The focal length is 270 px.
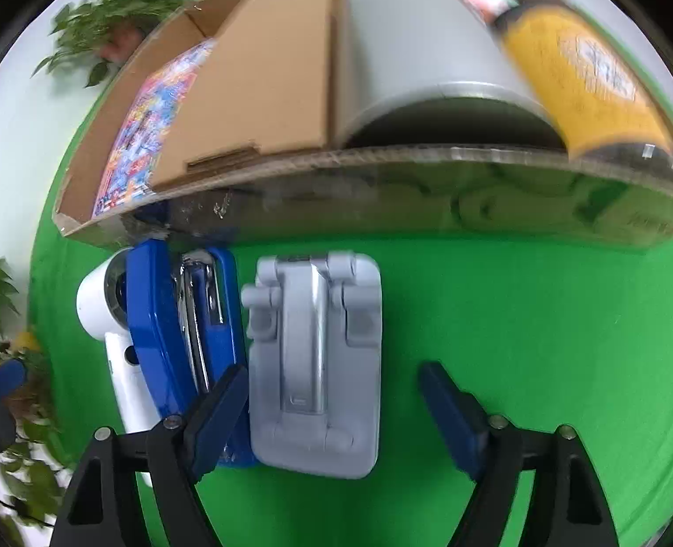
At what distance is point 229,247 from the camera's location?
17.9 cm

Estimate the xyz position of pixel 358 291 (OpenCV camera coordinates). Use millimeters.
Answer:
(11, 9, 133)

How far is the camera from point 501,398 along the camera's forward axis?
13.0 centimetres

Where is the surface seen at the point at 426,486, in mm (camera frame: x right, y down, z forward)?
(59, 136, 128)

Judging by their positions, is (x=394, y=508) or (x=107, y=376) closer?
(x=394, y=508)

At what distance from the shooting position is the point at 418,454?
134 mm

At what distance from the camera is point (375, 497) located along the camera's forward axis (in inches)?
5.23

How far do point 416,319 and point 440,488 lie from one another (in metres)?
0.12

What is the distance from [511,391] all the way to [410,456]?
74 mm

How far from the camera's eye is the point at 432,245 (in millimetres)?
157

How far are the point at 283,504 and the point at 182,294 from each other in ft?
0.56

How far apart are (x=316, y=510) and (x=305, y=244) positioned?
0.19m

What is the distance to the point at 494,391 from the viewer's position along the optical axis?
132mm

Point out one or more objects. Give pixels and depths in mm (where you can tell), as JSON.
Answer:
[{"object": "grey stand", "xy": [314, 352], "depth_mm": 125}, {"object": "stapler", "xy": [173, 321]}]

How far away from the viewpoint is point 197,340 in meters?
0.16

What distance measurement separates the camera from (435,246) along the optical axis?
0.512 ft

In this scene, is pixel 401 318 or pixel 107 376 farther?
pixel 107 376

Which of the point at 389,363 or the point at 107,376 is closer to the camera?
the point at 389,363
